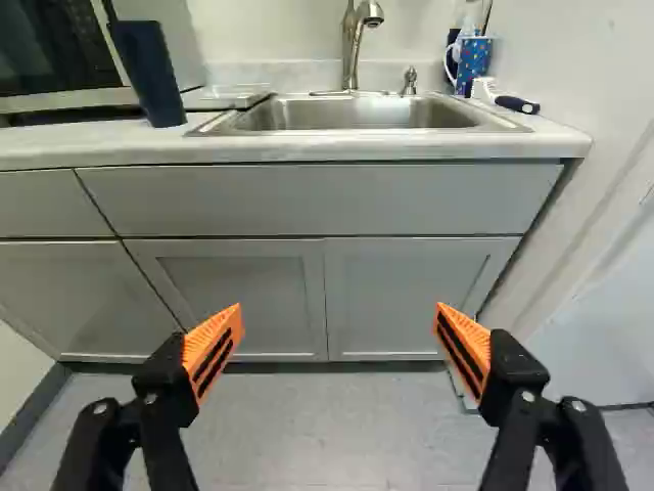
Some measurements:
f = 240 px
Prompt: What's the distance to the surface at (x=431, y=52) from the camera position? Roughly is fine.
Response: approx. 82 centimetres

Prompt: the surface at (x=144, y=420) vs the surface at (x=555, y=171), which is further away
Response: the surface at (x=555, y=171)

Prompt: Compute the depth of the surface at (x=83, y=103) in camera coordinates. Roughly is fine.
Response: approx. 54 centimetres

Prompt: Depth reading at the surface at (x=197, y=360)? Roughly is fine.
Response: approx. 12 centimetres

